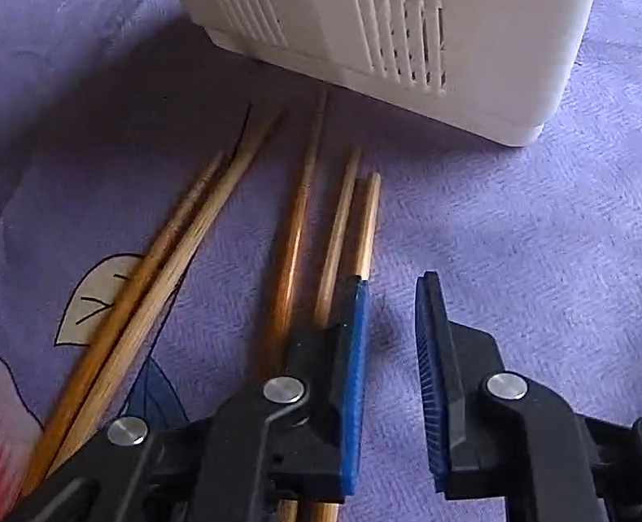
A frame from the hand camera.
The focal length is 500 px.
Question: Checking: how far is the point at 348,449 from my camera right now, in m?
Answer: The depth is 0.079 meters.

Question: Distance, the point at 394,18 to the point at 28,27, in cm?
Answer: Best guess: 23.4 centimeters.

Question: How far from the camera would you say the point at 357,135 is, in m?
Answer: Estimated at 0.160 meters.

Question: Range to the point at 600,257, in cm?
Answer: Somewhere near 13.0 centimeters.

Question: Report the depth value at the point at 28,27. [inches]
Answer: About 9.1 inches from the camera.

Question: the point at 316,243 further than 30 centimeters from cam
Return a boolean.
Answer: False

